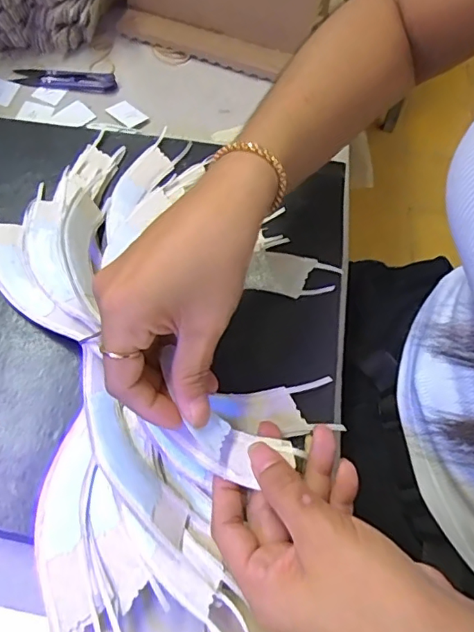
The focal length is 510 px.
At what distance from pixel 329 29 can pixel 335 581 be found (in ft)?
1.02

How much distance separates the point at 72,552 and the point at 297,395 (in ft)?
0.51

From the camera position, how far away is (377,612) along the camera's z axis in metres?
0.22

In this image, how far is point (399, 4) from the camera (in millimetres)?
320

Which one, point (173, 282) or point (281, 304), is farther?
point (281, 304)

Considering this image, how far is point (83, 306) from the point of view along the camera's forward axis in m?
0.31

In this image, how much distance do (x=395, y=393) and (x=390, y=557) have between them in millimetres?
153

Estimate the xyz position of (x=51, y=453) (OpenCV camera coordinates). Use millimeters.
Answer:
(-112, 81, 302)

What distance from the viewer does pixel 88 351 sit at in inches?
11.88

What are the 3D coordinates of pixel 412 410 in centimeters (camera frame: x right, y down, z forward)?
(10.9, 5.8, 34.2)

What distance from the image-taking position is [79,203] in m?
0.35

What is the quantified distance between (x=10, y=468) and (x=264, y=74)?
15.69 inches

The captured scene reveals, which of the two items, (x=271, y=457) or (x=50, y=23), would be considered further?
(x=50, y=23)

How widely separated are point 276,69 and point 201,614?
1.438 feet

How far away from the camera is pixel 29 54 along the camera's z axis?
464mm

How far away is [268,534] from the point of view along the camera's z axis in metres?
0.27

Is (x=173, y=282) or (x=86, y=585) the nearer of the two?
(x=173, y=282)

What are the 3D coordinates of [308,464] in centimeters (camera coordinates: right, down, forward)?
(3.7, 7.9, 29.1)

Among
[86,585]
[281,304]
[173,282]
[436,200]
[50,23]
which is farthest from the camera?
[436,200]

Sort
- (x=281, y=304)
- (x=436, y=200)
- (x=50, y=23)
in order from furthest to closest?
(x=436, y=200) > (x=50, y=23) > (x=281, y=304)

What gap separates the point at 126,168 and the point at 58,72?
0.15m

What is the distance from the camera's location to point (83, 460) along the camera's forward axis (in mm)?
294

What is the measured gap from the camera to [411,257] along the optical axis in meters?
1.43
